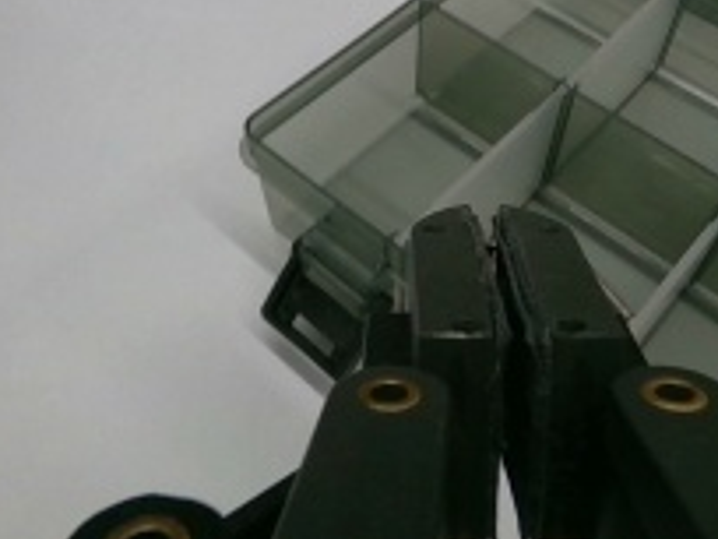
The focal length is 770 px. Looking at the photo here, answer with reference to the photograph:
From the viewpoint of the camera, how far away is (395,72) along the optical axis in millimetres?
213

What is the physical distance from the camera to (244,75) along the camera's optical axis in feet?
0.802

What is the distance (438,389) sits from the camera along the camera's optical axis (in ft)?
0.233

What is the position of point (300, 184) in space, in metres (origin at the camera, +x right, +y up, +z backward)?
(-0.012, 0.019, -0.170)

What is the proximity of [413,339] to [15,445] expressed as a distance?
0.138m

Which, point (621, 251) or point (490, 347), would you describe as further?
point (621, 251)

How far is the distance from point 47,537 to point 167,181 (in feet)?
0.320

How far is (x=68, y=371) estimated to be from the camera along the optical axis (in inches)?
7.61

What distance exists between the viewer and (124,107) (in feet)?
0.783

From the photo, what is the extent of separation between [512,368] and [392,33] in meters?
0.140

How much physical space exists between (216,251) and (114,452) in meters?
0.057

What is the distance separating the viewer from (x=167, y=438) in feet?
0.601

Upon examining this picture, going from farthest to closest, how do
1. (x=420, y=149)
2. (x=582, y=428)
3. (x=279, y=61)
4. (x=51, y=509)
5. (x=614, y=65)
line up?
(x=279, y=61) → (x=420, y=149) → (x=614, y=65) → (x=51, y=509) → (x=582, y=428)

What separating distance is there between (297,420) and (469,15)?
0.128 metres

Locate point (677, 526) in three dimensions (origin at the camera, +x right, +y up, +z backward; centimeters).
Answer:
(2.4, -1.9, -5.7)

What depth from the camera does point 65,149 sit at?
231 millimetres

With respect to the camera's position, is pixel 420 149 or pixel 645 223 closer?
pixel 645 223

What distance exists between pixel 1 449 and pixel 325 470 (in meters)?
0.147

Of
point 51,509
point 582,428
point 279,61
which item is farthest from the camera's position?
point 279,61

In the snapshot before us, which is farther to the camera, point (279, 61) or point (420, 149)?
point (279, 61)

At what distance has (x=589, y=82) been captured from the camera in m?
0.191

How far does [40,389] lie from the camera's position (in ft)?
0.628

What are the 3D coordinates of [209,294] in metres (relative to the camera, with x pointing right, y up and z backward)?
(-0.038, -0.006, -0.203)
